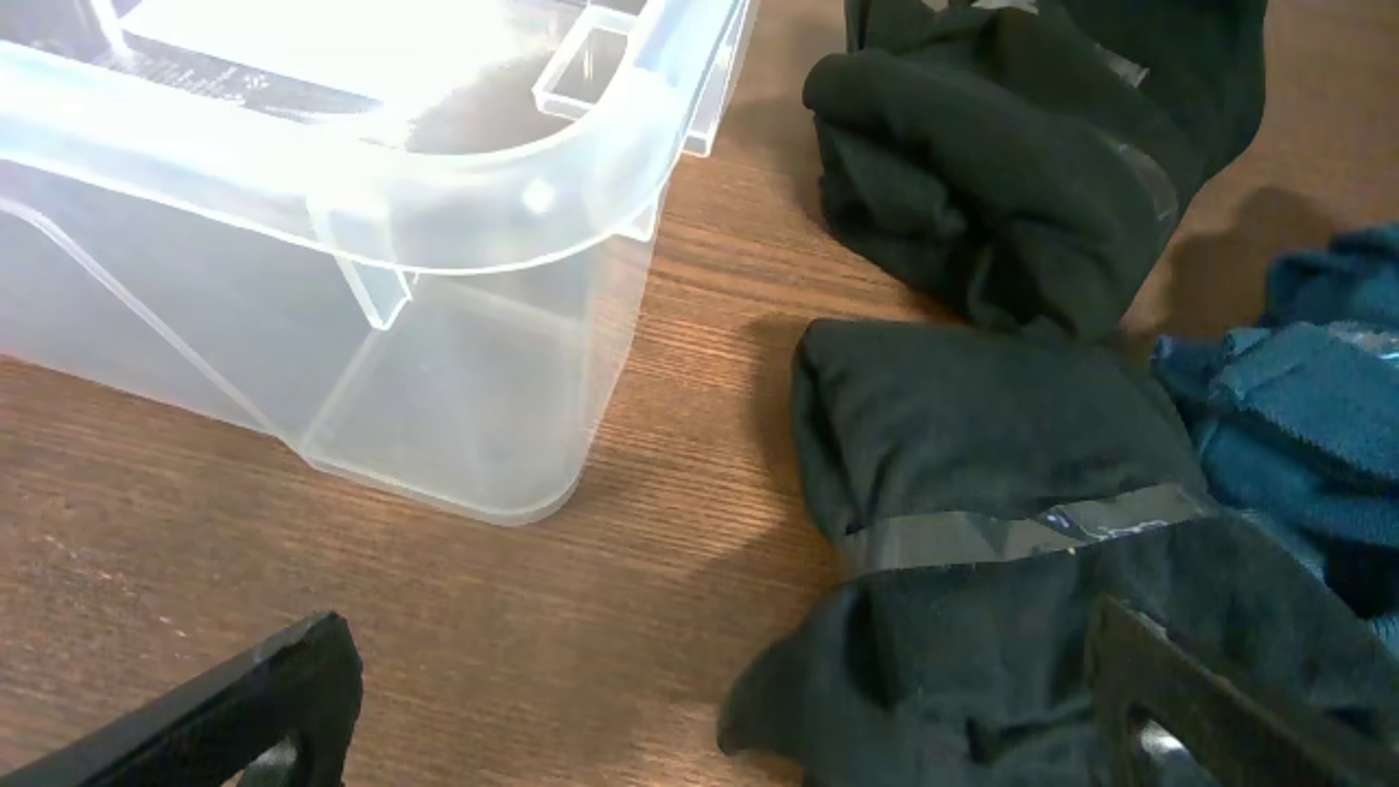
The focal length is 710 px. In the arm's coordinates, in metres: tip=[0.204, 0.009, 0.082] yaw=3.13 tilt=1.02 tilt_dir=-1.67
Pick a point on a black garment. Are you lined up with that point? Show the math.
Black garment: pixel (1017, 167)
Where the gripper would land, going straight down: (641, 743)
Error right in the image ≈ 0.104 m
Error up in the image ≈ 0.153 m
Image right, in the arm's axes = (cos(yaw), sin(yaw)) = (cos(3.13), sin(3.13)) = (-1.000, 0.012)
Image up, in the arm's axes = (-sin(yaw), cos(yaw)) = (-0.012, -1.000)
Move = error right × image right + error up × image up = 0.104 × (-1.000, 0.012) + 0.153 × (-0.012, -1.000) = (-0.106, -0.152) m
Goal = tip + move = (0.204, 0.009) + (-0.106, -0.152) = (0.098, -0.143) m
Distance to move = √((-0.106)² + (-0.152)²) = 0.185 m
Lined up (within 0.02 m)? 0.185 ≥ 0.02, so no
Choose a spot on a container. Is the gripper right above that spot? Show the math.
Container: pixel (333, 186)
Where the gripper would land, going straight down: (641, 743)
Error right in the image ≈ -0.054 m
Error up in the image ≈ 0.053 m
Image right, in the arm's axes = (cos(yaw), sin(yaw)) = (cos(3.13), sin(3.13)) = (-1.000, 0.012)
Image up, in the arm's axes = (-sin(yaw), cos(yaw)) = (-0.012, -1.000)
Move = error right × image right + error up × image up = -0.054 × (-1.000, 0.012) + 0.053 × (-0.012, -1.000) = (0.053, -0.054) m
Goal = tip + move = (0.204, 0.009) + (0.053, -0.054) = (0.257, -0.045) m
Distance to move = √(0.053² + (-0.054)²) = 0.076 m
Lined up (within 0.02 m)? 0.076 ≥ 0.02, so no
